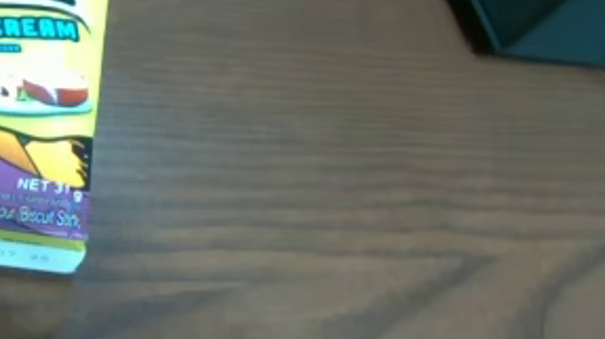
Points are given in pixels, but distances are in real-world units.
Q: Straight-line distance, pixel x=572, y=222 to pixel x=15, y=135?
A: 24.2 cm
Q: What is the distance between the camera and pixel x=315, y=150?
A: 26.9 cm
Q: Measure pixel x=300, y=78 to pixel x=315, y=150, straight line.
A: 3.4 cm
Q: Which is further into the scene, pixel x=15, y=135 or pixel x=258, y=285?
A: Pixel x=258, y=285
Q: Which is nearest the camera out of pixel x=64, y=287 and pixel x=572, y=222?
A: Pixel x=64, y=287
Q: Camera distance of pixel x=146, y=5?
A: 26.5 cm
